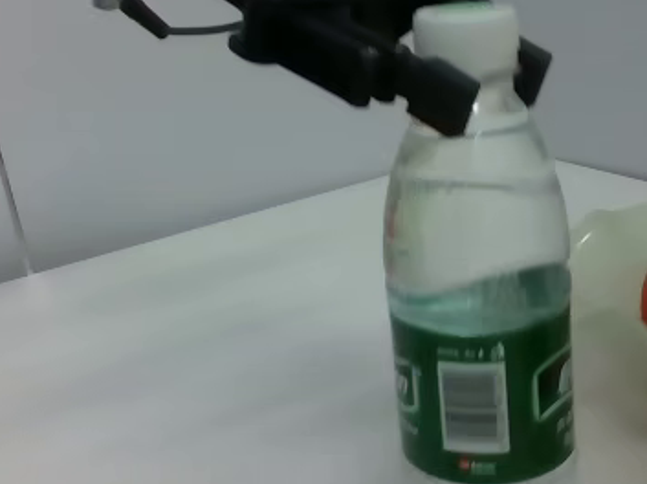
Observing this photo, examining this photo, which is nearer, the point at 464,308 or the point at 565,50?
the point at 464,308

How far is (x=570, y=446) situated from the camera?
1.229ft

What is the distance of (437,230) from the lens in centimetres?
34.5

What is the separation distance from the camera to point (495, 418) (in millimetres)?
357

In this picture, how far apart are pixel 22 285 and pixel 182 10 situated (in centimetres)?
24.1

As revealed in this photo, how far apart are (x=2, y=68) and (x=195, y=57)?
14.4cm

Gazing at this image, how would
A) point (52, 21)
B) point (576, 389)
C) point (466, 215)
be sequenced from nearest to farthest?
point (466, 215) < point (576, 389) < point (52, 21)

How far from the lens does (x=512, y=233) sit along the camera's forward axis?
34.2 cm

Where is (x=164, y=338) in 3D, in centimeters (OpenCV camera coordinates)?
(-9.4, 5.7, 66.2)

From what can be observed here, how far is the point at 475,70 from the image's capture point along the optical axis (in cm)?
33.6

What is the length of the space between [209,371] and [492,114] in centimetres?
30.5

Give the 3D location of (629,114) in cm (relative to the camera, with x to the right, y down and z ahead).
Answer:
(21.9, -9.1, 78.8)

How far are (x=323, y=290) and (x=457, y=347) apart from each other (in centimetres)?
34.5

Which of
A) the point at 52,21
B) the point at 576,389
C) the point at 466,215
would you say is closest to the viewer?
the point at 466,215

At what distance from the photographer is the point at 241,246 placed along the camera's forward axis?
0.820 m

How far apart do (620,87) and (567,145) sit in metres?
0.093

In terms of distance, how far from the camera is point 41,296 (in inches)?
31.12

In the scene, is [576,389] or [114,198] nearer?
[576,389]

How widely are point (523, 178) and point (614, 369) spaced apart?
200mm

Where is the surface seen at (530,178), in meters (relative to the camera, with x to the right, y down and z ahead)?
(0.064, -0.020, 0.342)

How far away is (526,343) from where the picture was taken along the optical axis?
0.350 m

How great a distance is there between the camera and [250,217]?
89.4 cm
